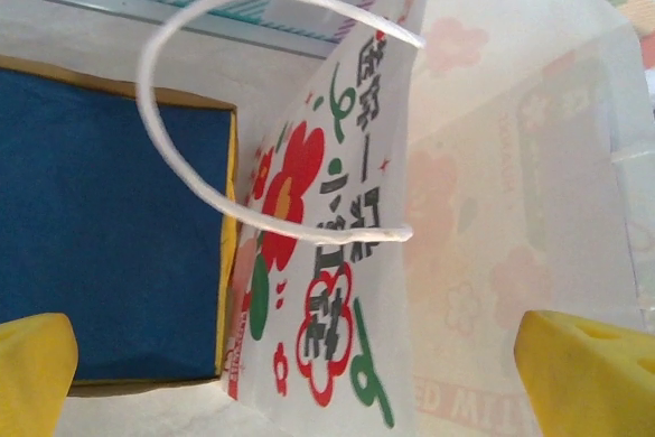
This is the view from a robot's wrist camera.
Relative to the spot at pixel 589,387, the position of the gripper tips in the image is higher.
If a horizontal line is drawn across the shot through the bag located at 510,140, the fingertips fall below it.
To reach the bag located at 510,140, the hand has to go right.
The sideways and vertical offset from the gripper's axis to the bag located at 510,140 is 5.2 inches right and 1.1 inches down.
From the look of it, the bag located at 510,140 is 10.5 inches from the camera.
